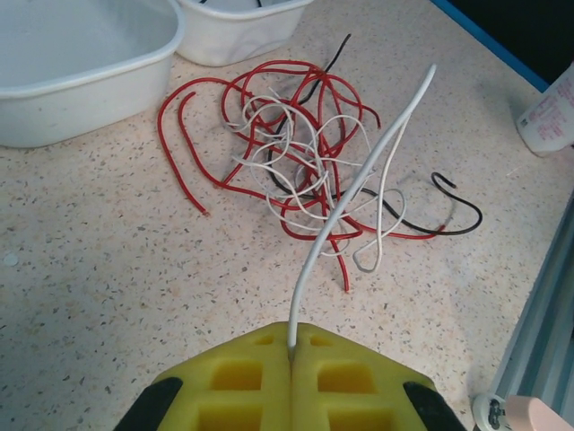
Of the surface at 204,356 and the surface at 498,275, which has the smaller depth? surface at 204,356
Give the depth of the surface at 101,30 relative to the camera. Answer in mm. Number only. 301
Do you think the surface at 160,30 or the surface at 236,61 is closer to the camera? surface at 160,30
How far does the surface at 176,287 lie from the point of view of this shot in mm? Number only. 222
